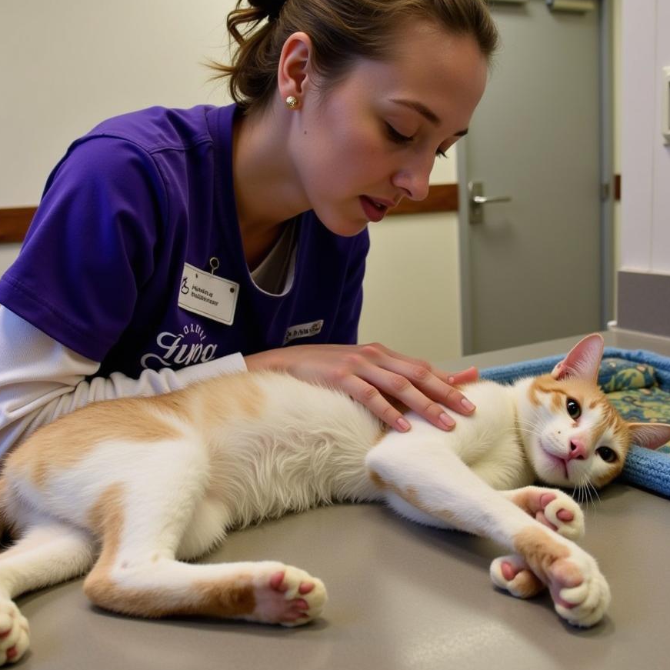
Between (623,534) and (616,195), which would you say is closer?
(623,534)

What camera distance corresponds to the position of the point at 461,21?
940 mm

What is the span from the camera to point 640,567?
715 millimetres

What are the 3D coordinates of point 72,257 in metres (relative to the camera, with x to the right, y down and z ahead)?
(-0.34, -0.10, 0.87)

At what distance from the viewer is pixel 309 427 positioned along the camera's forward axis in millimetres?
976

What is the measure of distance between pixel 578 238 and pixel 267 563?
3957mm

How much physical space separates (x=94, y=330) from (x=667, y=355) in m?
1.18

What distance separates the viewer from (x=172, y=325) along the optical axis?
1038 millimetres

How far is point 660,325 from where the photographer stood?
162cm

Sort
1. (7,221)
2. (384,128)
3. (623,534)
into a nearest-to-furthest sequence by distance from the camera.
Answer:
(623,534) < (384,128) < (7,221)

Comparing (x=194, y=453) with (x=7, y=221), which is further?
(x=7, y=221)

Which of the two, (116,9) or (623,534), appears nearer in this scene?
(623,534)

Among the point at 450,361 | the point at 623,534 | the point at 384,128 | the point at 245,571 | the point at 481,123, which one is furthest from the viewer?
the point at 481,123

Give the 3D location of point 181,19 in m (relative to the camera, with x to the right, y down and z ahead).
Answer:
(-0.67, -1.38, 2.90)

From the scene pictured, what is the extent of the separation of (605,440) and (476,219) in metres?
2.99

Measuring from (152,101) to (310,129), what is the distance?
216 cm

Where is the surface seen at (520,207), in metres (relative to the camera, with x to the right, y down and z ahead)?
(1.09, -0.75, 3.96)

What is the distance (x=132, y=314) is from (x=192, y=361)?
15 centimetres

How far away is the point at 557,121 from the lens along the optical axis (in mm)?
3992

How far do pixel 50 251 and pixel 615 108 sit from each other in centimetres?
408

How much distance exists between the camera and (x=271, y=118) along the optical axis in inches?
44.3

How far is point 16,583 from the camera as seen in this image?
68 cm

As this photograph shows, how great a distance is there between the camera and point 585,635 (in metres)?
0.60
